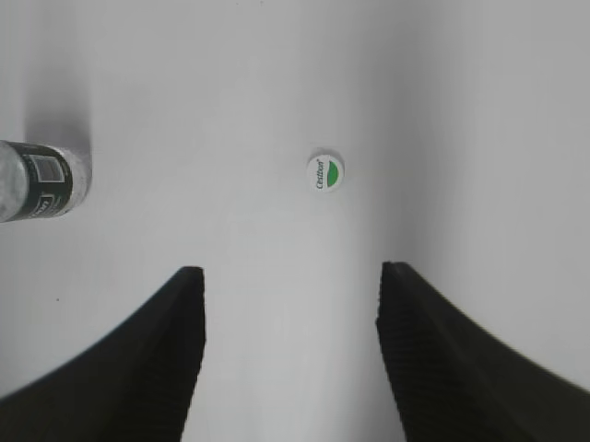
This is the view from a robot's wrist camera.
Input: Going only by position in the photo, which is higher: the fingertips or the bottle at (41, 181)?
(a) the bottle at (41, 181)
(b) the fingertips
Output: a
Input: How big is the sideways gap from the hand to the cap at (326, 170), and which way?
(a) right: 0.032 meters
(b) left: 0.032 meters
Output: a
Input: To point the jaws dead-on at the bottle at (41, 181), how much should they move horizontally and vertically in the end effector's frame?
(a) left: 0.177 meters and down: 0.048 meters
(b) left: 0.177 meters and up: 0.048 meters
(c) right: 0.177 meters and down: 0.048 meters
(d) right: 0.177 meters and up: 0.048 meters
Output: a
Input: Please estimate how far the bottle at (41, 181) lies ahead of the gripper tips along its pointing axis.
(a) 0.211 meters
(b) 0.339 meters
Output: a
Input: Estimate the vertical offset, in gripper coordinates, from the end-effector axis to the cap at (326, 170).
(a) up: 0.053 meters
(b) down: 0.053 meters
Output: b
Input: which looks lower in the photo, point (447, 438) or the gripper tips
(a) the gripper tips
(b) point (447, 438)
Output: b
